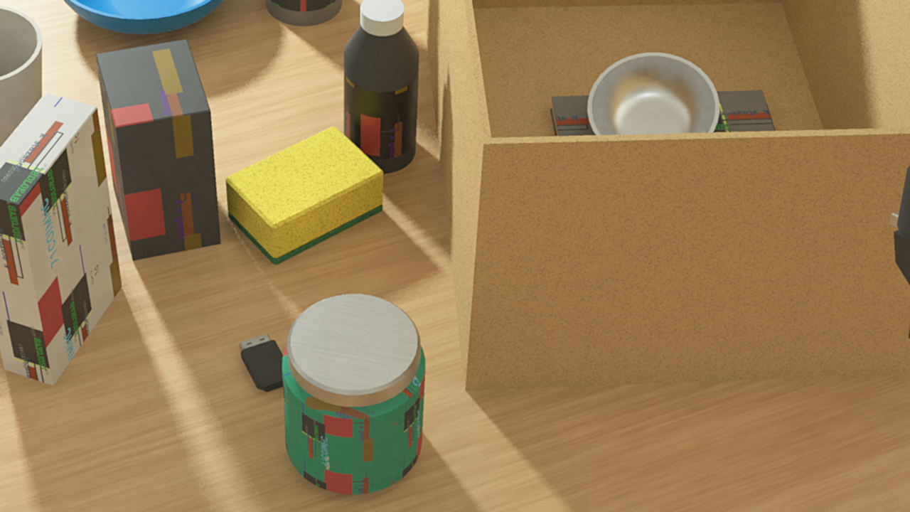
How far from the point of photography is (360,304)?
3.535ft

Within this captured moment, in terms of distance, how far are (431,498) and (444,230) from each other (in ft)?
0.771

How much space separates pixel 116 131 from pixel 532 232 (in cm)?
28.5

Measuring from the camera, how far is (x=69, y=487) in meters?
1.098

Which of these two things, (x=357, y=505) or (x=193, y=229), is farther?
(x=193, y=229)

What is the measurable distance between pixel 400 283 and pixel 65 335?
9.10 inches

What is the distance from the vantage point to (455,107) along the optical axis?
1175 mm

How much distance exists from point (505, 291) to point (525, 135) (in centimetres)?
26.3

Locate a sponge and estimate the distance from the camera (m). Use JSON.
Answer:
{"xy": [304, 195], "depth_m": 1.228}

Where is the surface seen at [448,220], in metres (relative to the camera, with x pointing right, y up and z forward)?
(-0.005, 0.025, 1.257)

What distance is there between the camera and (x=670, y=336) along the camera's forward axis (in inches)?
44.94

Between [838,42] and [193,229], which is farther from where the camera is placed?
[838,42]

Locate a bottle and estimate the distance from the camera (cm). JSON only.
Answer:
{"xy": [382, 86], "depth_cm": 124.1}

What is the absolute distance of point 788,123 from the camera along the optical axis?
53.40 inches

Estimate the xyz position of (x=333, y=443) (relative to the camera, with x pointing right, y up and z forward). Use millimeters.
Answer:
(-73, -112, 1061)

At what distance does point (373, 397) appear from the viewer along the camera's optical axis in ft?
3.400

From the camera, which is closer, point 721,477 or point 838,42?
point 721,477

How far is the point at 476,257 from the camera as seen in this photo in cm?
107.3

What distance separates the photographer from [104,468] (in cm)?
110.9
